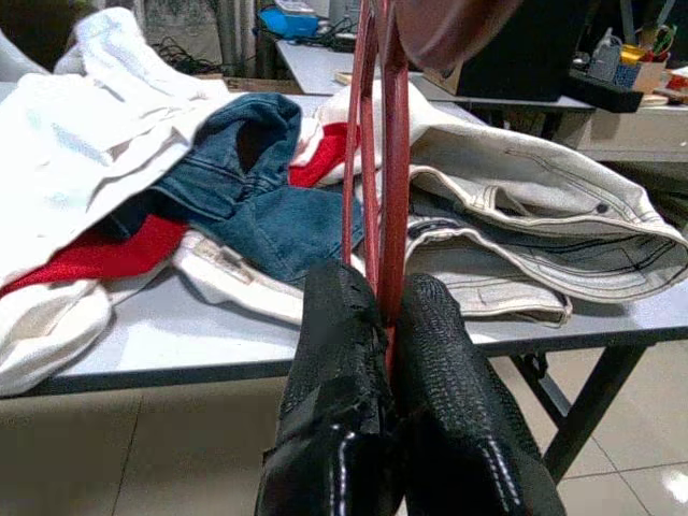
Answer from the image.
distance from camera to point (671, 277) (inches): 11.9
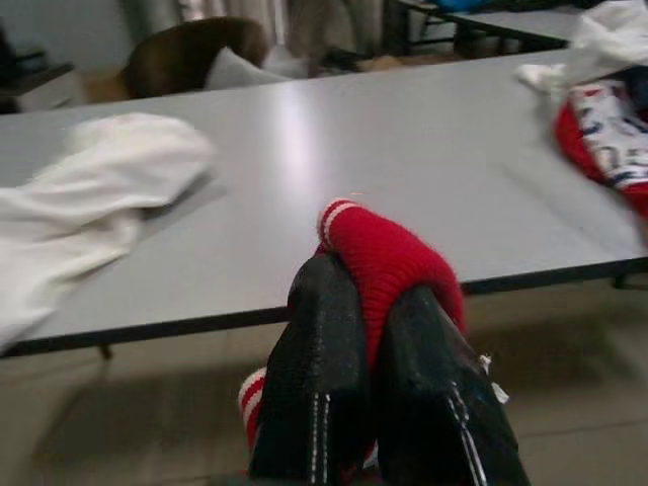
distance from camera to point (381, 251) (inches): 2.9
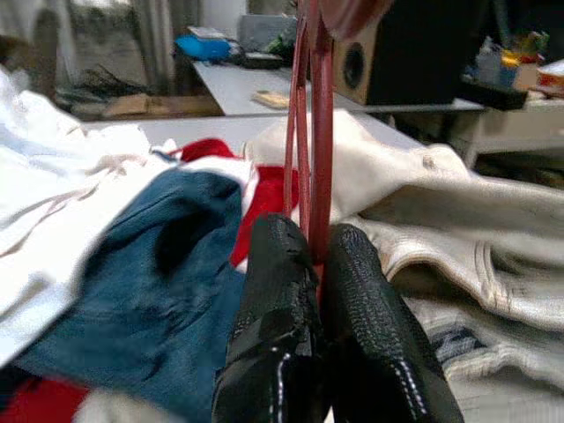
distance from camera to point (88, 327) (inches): 5.9
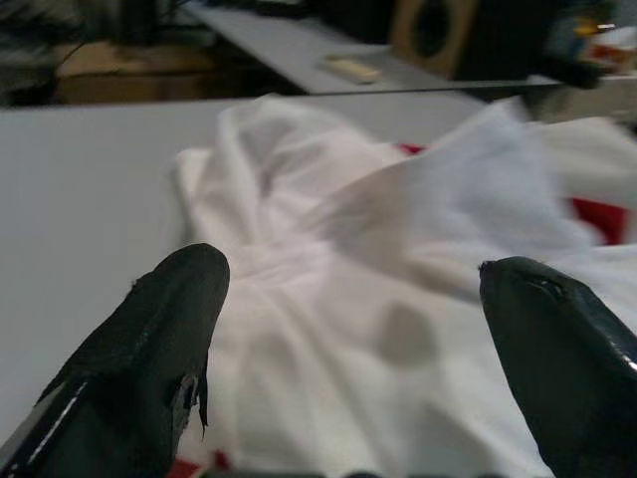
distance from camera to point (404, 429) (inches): 4.6
